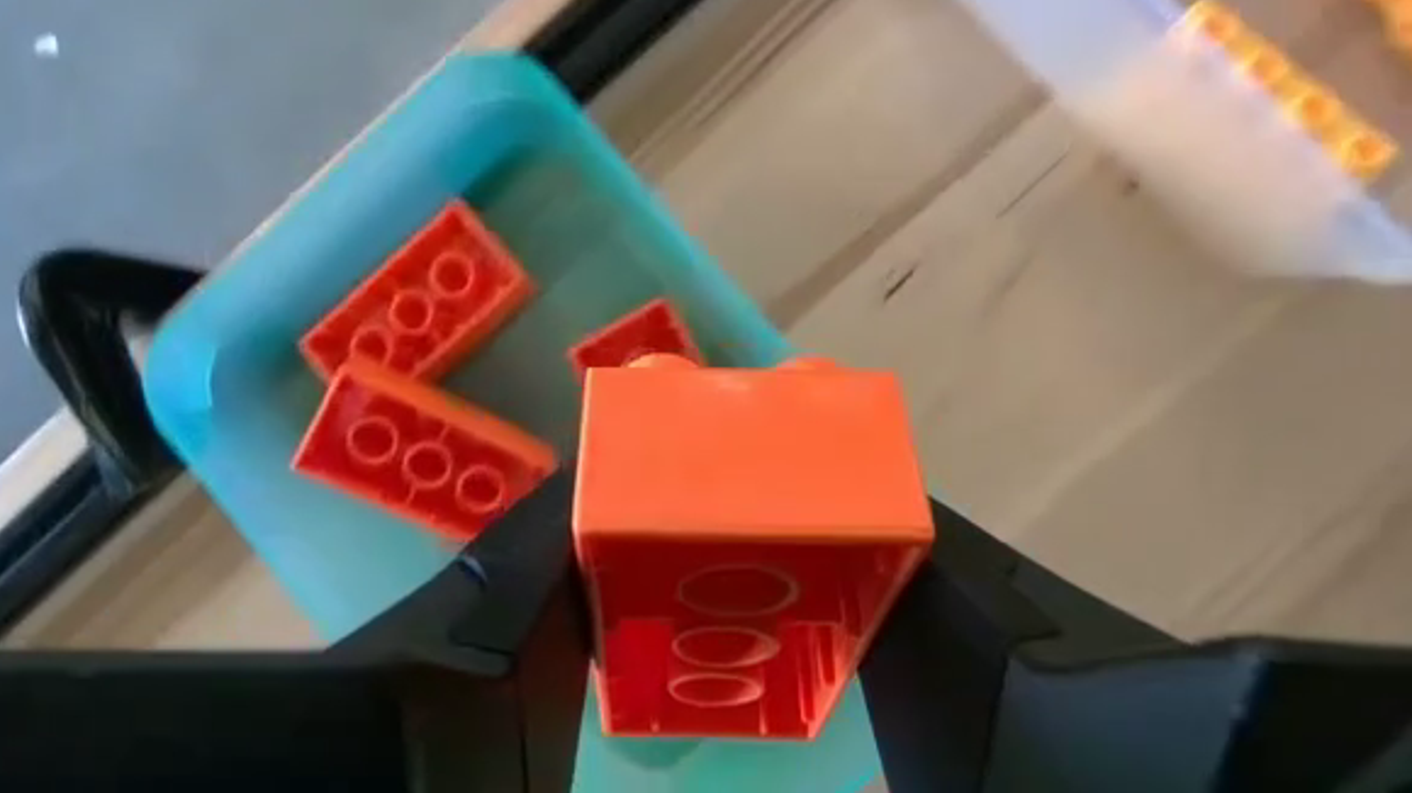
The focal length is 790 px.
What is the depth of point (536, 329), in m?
0.246
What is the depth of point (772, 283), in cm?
24.0
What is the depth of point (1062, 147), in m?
0.230
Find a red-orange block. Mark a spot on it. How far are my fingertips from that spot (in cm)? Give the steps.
Where the fingertips would meet: pixel (718, 503), depth: about 11.0 cm
Red-orange block: pixel (751, 516), depth: about 7.0 cm
Ahead = object depth - fingertip depth = 7.0 - 11.0 = -4.0 cm
Right of the fingertips: about -0.1 cm
Down from the fingertips: about -0.6 cm
Distance = sqrt(ahead^2 + right^2 + down^2) = sqrt((-4.0)^2 + (-0.1)^2 + (-0.6)^2) = 4.0 cm
